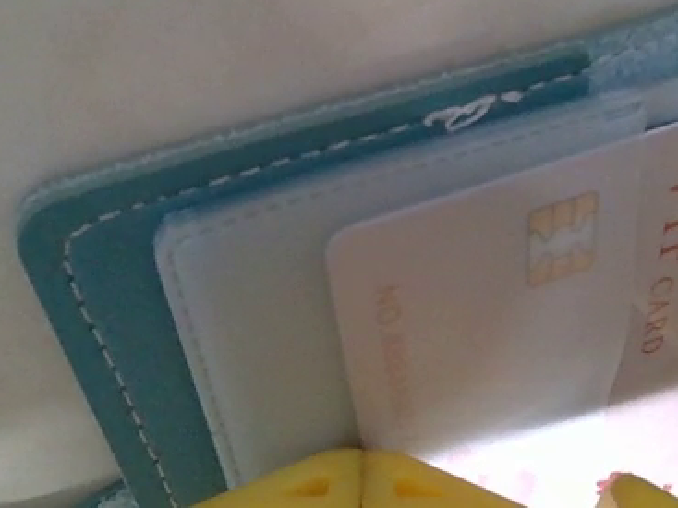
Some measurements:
Work out how far pixel (479, 381) is from the camera's viewpoint. [centimeters] Reply in plain English.
Pixel (479, 381) lies at roughly 9.1 centimetres from the camera.
Give me the range from the camera to pixel (370, 172). [centimeters] Reply in plain English.
The z-distance from the camera to pixel (370, 172) is 7.0 centimetres.
What's the range from the camera to pixel (108, 466)? [centimeters] Reply in plain English.
Pixel (108, 466) is at a depth of 8.7 centimetres.
What's the distance to pixel (451, 244) from the camera position? [centimeters] Reply in plain English.
Along the camera's viewing axis, pixel (451, 244) is 7.8 centimetres out.
How far off is pixel (307, 403) from whoever took this picture? [centimeters] Reply in plain English.
From the lens, pixel (307, 403) is about 8.5 centimetres away.
What distance separates pixel (340, 135) from the camera? [centimeters] Reply in plain English.
Pixel (340, 135) has a depth from the camera of 7.0 centimetres.
Please report the distance between the lens and pixel (427, 80). [centimeters] Reply in plain English.
Relative to the camera, pixel (427, 80) sits at a depth of 7.2 centimetres.
I want to know how far pixel (307, 403) is from pixel (370, 172). [centimeters] Reply in plain English.
Taking depth into account, pixel (307, 403) and pixel (370, 172) are 3.0 centimetres apart.
